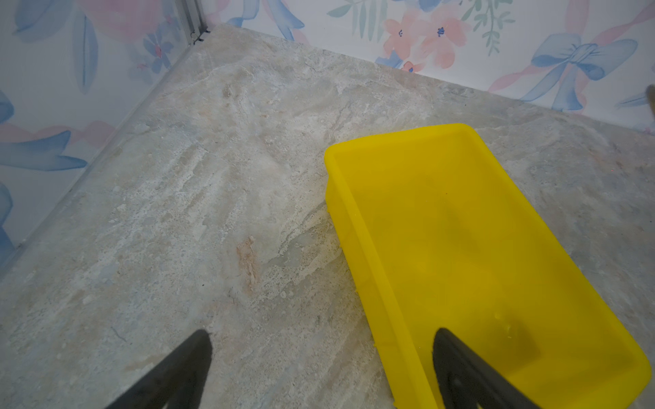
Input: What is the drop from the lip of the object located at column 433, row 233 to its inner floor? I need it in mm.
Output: 72
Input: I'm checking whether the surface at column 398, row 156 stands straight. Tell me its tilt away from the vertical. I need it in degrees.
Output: 6
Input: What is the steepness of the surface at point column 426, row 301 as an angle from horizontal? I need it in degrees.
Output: 1
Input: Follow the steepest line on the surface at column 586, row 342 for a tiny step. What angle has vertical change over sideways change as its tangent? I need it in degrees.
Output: 89
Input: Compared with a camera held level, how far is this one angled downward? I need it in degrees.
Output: 59
